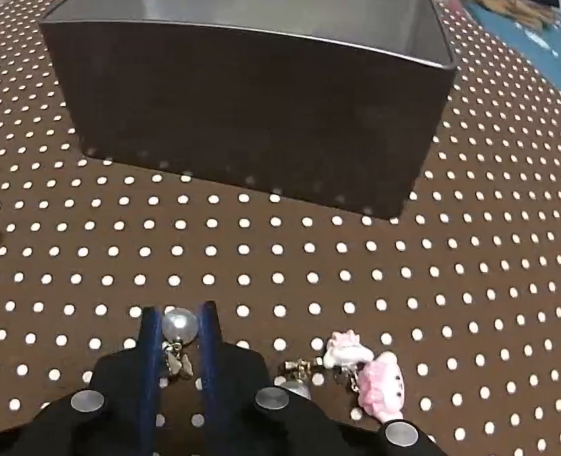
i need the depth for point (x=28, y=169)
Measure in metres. around 0.162m
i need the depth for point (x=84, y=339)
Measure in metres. around 0.120m
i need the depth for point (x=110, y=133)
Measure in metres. around 0.154m
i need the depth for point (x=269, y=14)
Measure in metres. around 0.192m
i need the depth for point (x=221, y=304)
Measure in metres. around 0.133m
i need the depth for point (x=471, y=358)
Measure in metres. around 0.129m
